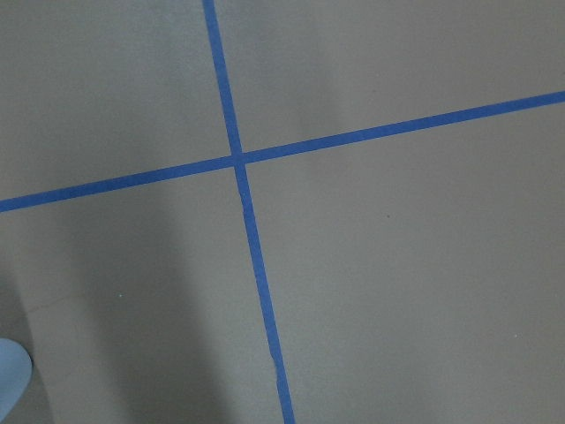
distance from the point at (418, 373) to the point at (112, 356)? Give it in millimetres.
284
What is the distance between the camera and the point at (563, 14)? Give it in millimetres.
387
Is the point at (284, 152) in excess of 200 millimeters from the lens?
yes
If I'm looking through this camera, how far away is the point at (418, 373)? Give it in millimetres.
389
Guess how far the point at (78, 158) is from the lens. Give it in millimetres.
355
